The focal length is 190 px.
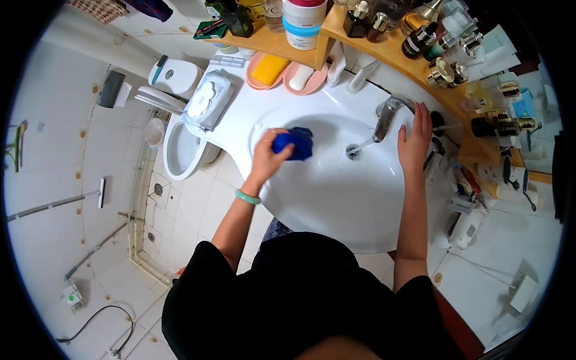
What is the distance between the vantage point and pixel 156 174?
1.585m

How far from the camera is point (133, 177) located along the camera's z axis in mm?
1272

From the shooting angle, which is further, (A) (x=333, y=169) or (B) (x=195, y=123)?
(A) (x=333, y=169)

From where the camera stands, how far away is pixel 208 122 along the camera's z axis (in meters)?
0.507

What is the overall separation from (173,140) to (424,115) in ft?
4.673

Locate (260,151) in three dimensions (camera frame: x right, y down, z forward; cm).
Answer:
(-5.6, -5.9, 40.8)

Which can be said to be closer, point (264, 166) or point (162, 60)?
point (264, 166)

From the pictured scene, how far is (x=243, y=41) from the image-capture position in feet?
1.095

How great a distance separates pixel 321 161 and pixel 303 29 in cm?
47.6

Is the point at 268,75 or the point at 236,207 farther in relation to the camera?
the point at 268,75

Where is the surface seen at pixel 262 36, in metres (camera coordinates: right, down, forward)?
(-0.052, -0.323, 0.329)

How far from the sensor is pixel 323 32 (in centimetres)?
20.6

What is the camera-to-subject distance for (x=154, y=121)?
124.6 centimetres

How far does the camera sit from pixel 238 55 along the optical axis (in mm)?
514

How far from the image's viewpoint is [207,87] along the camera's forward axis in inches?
18.70

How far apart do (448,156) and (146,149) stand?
6.738 feet

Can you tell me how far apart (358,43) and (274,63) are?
0.333m

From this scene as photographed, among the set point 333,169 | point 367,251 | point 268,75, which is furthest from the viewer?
point 333,169

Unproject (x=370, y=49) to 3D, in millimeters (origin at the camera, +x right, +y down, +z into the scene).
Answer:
(123, -186, 197)

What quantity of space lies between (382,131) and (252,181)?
35.5 cm

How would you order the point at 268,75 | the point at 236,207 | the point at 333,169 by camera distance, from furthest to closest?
the point at 333,169 → the point at 268,75 → the point at 236,207

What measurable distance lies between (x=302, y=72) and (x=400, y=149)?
34.1cm

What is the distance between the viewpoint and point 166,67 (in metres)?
0.676
